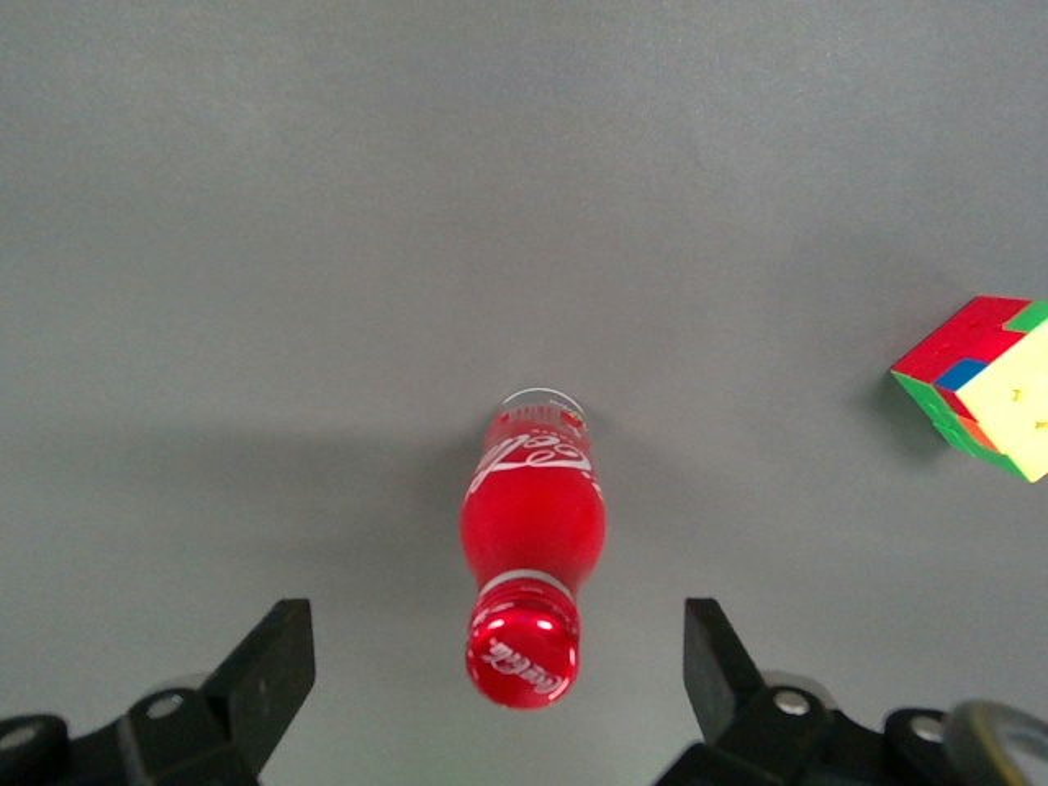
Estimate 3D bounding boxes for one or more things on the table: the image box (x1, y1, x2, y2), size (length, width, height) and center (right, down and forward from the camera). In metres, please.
1. red coca-cola bottle: [460, 388, 604, 709], [0.045, 0.043, 0.179], [0.005, 0.038, 0.239] m

